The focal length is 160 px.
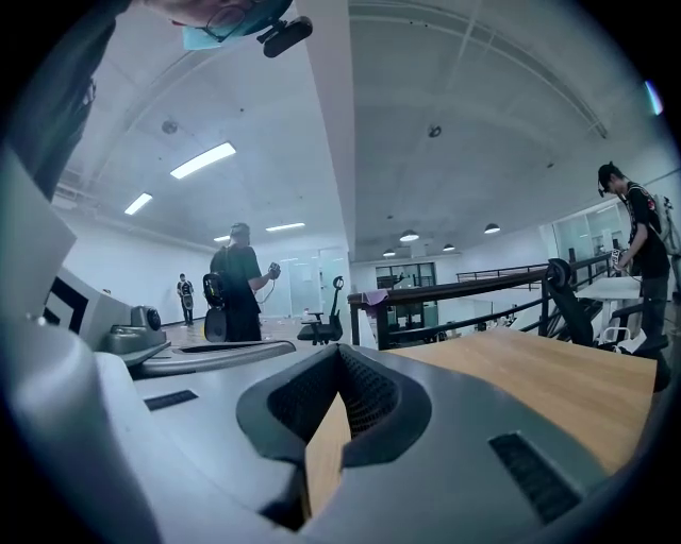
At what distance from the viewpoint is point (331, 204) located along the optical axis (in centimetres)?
450.2

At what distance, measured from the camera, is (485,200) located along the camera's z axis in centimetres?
353.4

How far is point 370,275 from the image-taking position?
21.045 ft

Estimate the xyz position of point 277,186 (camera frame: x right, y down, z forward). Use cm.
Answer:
(-158.5, -197.6, 346.3)

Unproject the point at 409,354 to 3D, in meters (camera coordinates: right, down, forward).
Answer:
(0.285, 0.372, 0.610)

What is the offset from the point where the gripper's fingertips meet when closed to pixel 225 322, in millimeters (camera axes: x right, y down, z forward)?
(-808, 326, 824)

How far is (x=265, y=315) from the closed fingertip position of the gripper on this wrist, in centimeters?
588.1

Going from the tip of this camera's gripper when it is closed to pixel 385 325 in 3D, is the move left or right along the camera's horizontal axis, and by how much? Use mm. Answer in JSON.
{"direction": "right", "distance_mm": 237}

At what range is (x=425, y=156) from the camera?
2.542 metres

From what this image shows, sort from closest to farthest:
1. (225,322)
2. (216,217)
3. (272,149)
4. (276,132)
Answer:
(225,322), (276,132), (272,149), (216,217)

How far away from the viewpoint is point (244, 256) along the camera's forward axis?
41.14 inches

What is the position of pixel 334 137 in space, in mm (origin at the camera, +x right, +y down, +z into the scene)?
(-61, -982, 1005)

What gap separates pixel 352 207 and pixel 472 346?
2.161 metres

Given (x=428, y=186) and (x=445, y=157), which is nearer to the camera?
(x=445, y=157)

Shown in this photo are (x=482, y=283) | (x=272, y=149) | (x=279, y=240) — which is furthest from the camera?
(x=279, y=240)

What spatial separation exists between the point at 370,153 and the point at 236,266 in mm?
2863

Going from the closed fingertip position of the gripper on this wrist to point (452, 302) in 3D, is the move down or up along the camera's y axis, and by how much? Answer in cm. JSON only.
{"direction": "down", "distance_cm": 135.5}

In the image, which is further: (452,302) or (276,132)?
(452,302)

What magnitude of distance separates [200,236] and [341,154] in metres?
6.058

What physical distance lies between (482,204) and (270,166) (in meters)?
5.802

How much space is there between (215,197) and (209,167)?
1148 mm

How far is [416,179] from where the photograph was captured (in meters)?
3.206

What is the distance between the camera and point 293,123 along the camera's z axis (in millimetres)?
1939

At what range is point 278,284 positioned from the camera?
5.271 metres

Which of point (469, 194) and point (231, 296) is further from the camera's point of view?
point (469, 194)

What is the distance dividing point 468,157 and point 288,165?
3696 millimetres

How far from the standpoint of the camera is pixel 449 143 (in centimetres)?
213.9
